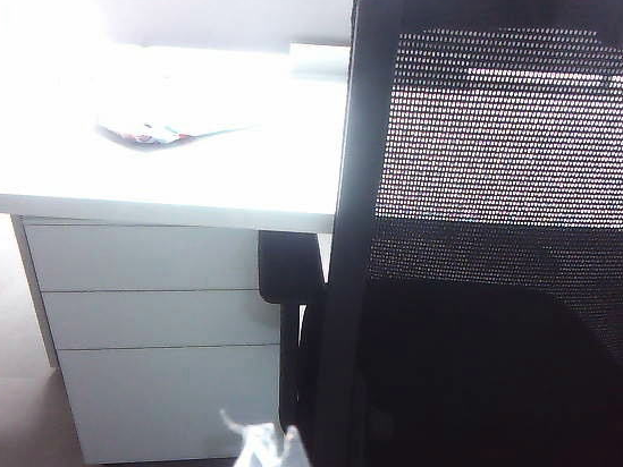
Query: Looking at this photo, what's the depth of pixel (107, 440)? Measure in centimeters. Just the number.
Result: 104.9
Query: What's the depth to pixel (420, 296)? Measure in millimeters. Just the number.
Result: 488
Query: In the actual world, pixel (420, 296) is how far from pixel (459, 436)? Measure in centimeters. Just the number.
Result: 20.7
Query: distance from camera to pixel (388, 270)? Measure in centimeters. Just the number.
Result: 46.9
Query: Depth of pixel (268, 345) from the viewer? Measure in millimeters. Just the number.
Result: 944
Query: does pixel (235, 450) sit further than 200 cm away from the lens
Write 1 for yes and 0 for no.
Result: 0
